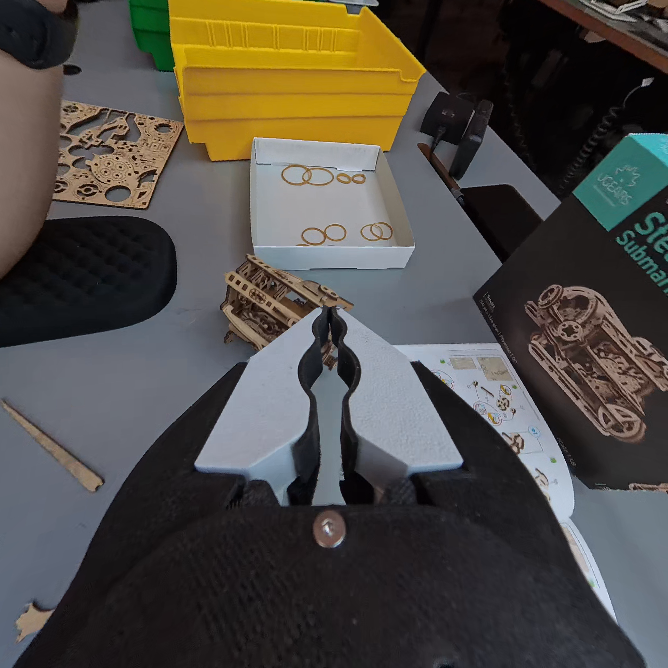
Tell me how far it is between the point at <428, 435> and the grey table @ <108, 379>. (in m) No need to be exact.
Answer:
0.26 meters
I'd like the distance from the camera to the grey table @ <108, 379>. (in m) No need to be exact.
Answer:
0.23 meters
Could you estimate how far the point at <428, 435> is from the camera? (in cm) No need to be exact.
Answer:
7 centimeters
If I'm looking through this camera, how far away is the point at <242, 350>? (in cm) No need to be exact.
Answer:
25 centimeters
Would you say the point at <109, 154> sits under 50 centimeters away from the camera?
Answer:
Yes
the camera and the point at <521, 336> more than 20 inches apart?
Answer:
No
